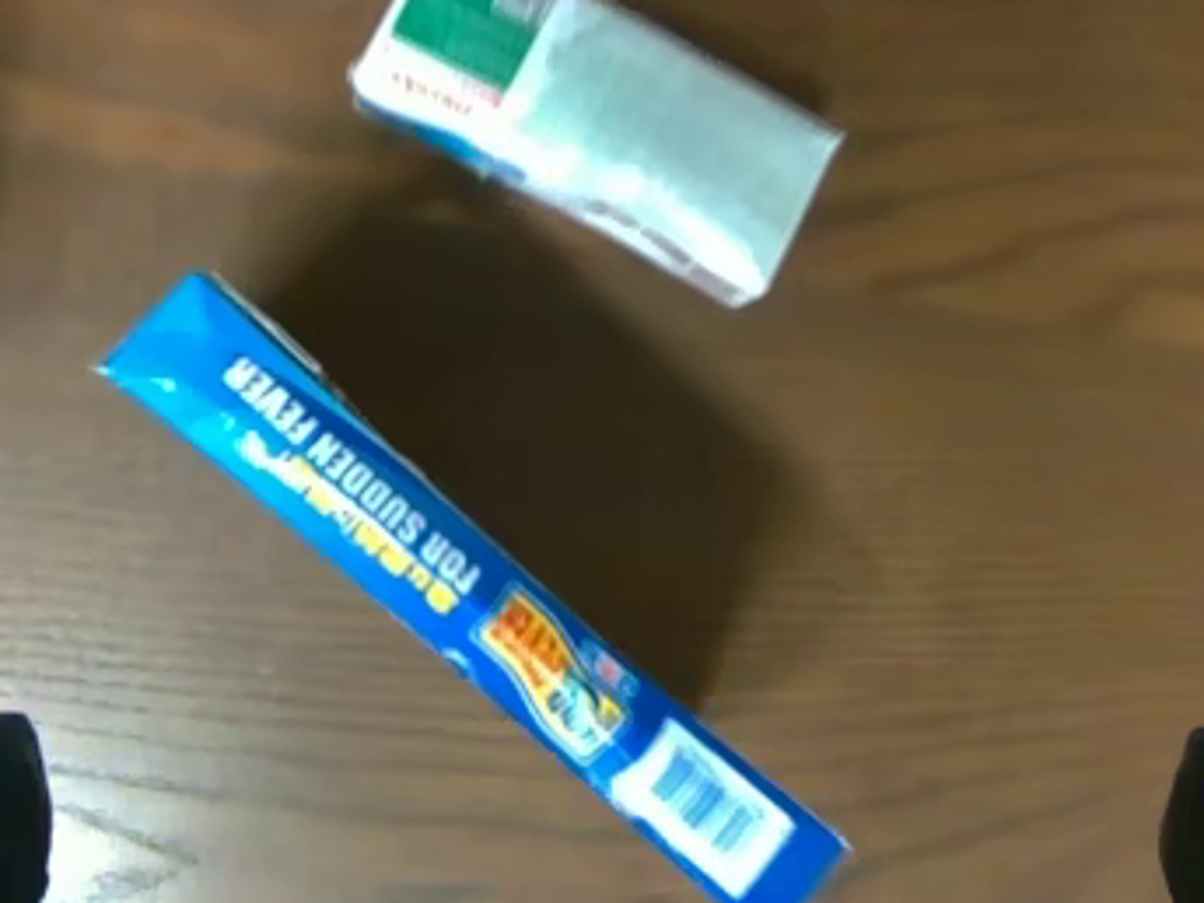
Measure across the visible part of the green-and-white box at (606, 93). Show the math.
Real size: about 5.1 cm
Opposite edges: (548, 200), (646, 22)
Size in pixels = sqrt((646 - 548)^2 + (200 - 22)^2) = 203 px
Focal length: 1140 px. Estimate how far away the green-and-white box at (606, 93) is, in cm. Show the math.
Distance from the camera = focal length * real size / size in pixels = 1140 * 5.1 / 203 = 28.6 cm
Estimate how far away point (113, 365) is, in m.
0.19
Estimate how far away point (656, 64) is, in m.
0.29
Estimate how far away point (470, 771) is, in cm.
30.9
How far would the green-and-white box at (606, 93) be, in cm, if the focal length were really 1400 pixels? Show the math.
Distance from the camera = focal length * real size / size in pixels = 1400 * 5.1 / 203 = 35.2 cm
